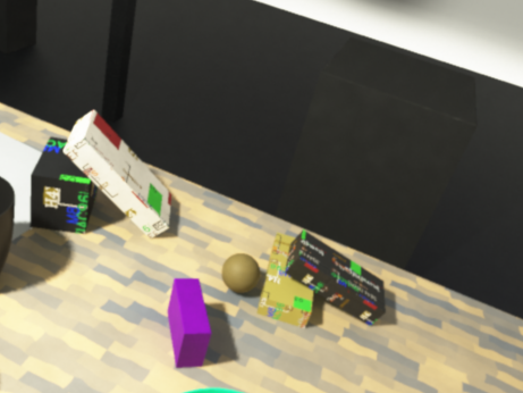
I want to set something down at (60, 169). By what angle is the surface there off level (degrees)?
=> 0
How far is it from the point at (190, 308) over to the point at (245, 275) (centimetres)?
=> 9.3
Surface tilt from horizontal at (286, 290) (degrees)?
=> 0
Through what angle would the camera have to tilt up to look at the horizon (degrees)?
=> 33
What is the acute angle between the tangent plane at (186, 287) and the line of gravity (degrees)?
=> 90
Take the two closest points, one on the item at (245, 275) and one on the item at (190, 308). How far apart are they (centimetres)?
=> 4.6
